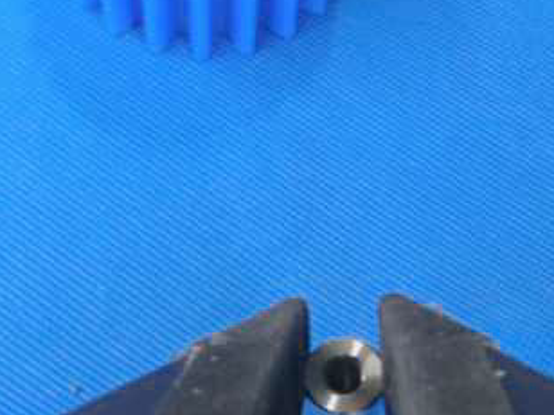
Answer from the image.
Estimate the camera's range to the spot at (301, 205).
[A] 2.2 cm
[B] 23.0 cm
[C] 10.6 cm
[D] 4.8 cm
B
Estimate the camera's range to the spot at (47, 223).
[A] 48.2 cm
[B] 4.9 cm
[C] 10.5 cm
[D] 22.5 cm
D
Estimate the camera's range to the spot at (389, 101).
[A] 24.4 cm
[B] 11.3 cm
A
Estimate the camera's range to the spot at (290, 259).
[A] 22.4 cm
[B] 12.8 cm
A
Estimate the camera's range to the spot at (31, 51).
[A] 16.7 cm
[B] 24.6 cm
B
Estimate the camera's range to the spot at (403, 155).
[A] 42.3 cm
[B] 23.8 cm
B
